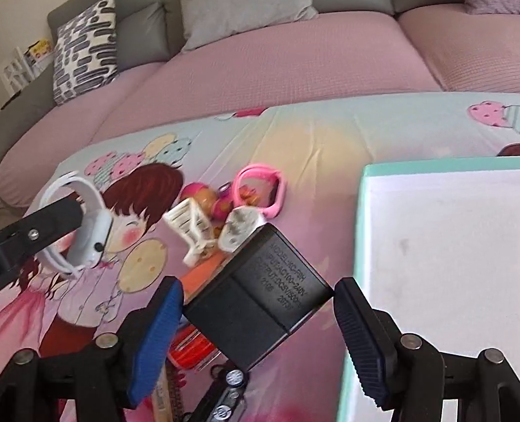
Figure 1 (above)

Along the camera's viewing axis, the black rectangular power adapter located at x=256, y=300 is five inches out.
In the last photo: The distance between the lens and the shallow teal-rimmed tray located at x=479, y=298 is seven inches.
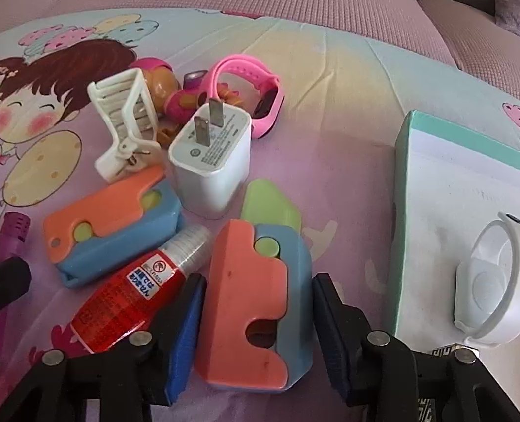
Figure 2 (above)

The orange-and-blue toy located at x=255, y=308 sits four inches from the camera.
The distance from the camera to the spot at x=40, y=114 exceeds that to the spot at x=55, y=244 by three inches.
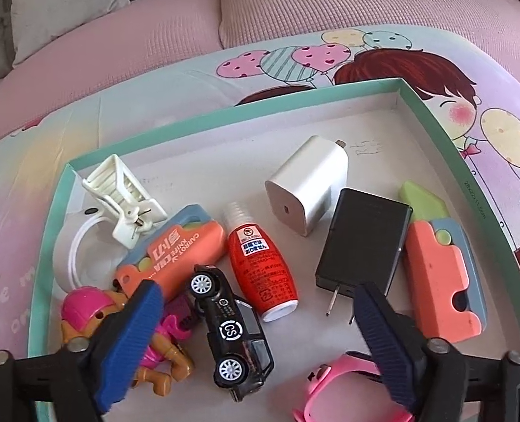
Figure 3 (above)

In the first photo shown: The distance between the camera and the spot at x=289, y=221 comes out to eleven inches.
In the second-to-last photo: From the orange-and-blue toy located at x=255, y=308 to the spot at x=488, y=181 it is seven inches.
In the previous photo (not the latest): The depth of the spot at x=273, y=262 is five inches.
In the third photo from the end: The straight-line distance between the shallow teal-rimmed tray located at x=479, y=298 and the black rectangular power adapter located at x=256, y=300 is seven inches.
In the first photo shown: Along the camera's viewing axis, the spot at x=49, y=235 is five inches out.
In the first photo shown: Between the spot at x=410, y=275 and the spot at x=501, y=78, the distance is sixteen inches.
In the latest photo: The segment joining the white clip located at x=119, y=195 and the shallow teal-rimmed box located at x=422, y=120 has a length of eight inches.
